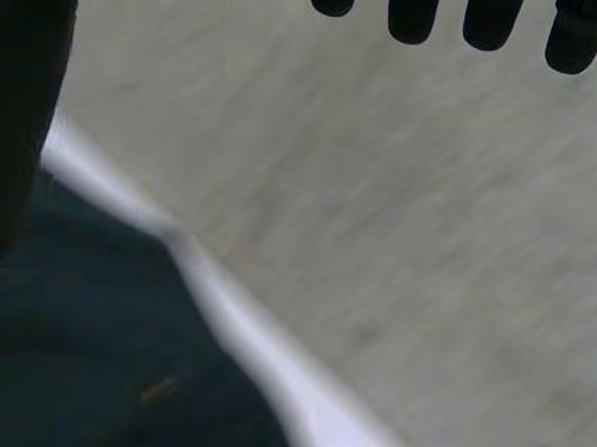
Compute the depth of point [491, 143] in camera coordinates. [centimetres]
It's 54.5 cm away.
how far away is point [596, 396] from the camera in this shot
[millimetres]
Point [596, 396] sits about 516 mm away.
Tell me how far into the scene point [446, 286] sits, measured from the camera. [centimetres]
It's about 56.4 cm away.
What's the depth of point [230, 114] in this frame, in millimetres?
About 648 mm.
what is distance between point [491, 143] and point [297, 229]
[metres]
Estimated: 0.224 m.
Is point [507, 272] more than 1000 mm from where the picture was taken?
No
